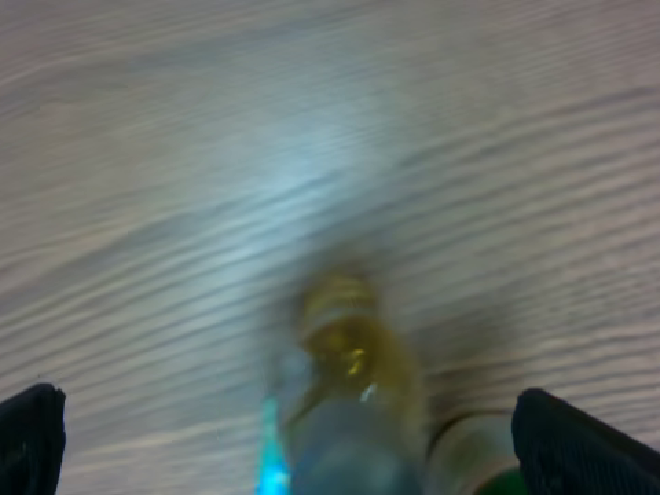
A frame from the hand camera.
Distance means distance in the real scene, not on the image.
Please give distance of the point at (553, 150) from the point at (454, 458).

6.7 inches

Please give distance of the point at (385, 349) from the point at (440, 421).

2.1 inches

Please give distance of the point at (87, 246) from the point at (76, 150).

2.2 inches

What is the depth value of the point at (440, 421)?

10.0 inches

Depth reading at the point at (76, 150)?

9.8 inches

